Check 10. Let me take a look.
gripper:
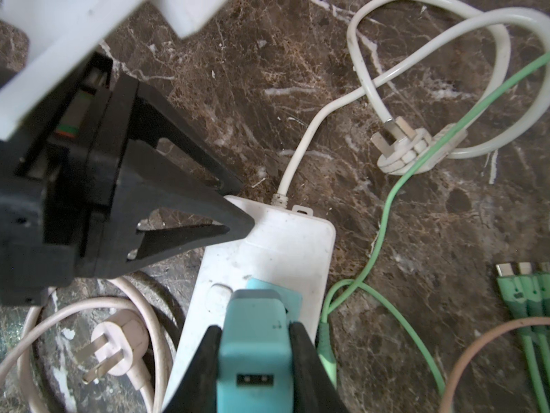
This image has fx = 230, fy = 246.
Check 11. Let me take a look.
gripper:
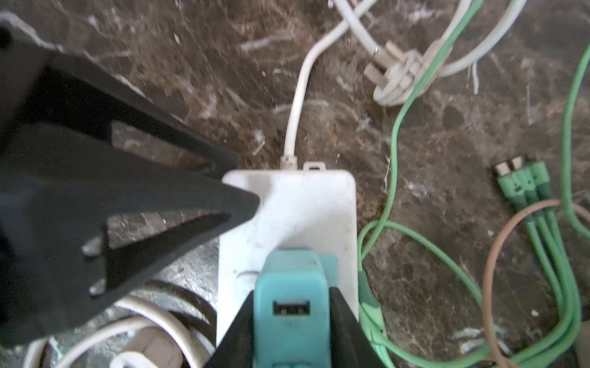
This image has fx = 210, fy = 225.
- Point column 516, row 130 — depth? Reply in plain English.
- 147 mm, roughly.
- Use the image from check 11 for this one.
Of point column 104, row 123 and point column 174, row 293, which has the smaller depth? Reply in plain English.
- Point column 104, row 123, it seems.
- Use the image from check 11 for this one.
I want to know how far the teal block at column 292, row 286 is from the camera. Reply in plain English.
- Roughly 70 mm.
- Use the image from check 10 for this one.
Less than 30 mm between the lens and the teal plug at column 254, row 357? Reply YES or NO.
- NO
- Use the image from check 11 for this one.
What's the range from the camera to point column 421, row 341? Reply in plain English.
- 137 mm or so.
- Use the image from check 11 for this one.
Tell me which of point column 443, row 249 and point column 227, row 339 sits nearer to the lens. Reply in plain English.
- Point column 227, row 339 is closer.
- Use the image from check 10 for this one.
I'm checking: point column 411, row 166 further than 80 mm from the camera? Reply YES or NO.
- YES
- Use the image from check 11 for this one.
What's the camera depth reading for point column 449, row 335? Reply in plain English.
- About 136 mm.
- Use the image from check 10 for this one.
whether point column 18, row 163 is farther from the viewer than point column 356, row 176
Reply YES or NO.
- NO
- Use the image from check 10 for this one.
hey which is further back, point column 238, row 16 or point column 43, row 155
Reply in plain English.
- Point column 238, row 16 is the farther one.
